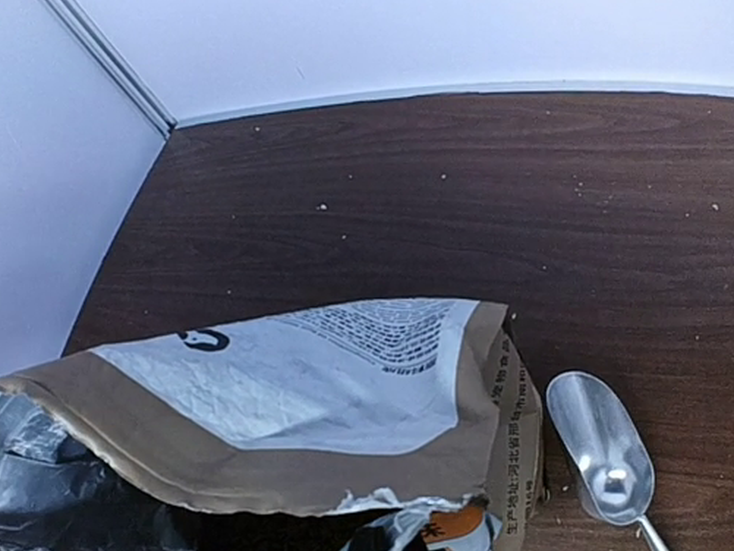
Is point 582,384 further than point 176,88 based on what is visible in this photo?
No

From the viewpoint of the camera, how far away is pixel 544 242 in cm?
43.6

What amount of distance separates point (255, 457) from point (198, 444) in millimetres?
15

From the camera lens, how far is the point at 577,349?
0.377 meters

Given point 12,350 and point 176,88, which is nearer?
point 12,350

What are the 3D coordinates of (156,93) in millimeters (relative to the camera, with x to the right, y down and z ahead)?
(-361, -311, 758)

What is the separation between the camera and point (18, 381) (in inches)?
4.68

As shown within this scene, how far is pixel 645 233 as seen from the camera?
0.401 meters

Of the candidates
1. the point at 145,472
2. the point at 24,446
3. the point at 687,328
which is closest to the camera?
the point at 145,472

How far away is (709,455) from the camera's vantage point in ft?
0.965

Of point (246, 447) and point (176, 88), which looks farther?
point (176, 88)

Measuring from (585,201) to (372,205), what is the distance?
22.1cm

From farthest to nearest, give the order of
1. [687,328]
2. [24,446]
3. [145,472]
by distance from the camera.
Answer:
[687,328] → [24,446] → [145,472]

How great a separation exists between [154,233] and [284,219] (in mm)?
223

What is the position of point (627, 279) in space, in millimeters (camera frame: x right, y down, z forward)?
(225, 3, 388)

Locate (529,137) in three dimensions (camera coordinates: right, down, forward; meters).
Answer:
(0.175, -0.150, 0.504)

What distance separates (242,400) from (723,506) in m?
0.355

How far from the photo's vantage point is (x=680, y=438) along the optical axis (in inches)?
12.19

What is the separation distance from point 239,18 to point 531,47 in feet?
1.228

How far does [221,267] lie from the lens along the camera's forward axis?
569 millimetres

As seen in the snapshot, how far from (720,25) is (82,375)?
0.608m

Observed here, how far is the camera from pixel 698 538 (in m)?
0.268

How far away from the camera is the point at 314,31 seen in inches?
22.89
